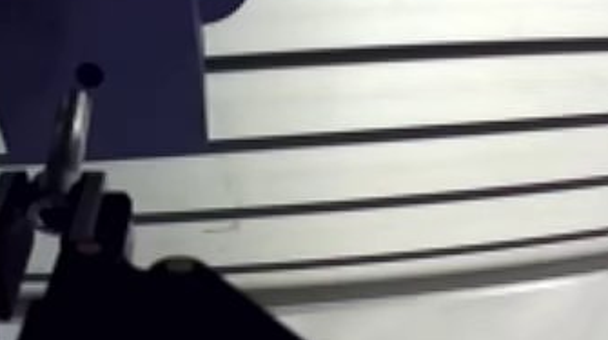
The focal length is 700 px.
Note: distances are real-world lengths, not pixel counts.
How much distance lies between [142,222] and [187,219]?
25mm

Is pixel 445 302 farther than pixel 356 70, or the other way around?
pixel 445 302

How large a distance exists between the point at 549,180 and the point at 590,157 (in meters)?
0.03

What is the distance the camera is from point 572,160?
0.38m

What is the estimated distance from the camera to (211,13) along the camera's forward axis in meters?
0.27

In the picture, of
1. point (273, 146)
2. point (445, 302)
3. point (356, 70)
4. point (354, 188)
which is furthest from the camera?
point (445, 302)

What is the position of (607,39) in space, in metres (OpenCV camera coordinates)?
(0.159, -0.064, 0.331)

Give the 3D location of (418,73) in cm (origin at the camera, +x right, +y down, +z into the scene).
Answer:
(5.5, -4.5, 32.6)

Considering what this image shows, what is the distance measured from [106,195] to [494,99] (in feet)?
0.77

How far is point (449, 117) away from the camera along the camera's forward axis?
347mm

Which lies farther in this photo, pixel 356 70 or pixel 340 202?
pixel 340 202

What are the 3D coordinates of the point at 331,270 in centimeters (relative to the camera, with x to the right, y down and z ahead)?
(1.7, 6.1, 42.5)

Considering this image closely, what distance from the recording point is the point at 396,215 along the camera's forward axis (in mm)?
395

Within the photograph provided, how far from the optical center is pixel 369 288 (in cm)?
43.8

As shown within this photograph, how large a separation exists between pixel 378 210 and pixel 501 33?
0.12m

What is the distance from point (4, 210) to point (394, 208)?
271 millimetres

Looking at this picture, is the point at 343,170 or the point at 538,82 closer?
the point at 538,82

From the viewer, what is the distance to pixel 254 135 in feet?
1.11

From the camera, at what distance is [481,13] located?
0.30 meters

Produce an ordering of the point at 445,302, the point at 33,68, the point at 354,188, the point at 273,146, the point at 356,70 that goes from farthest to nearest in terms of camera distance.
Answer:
the point at 445,302, the point at 354,188, the point at 273,146, the point at 356,70, the point at 33,68

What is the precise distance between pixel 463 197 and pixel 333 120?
105 millimetres

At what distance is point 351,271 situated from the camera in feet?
1.41

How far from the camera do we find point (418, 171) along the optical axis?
0.37 metres
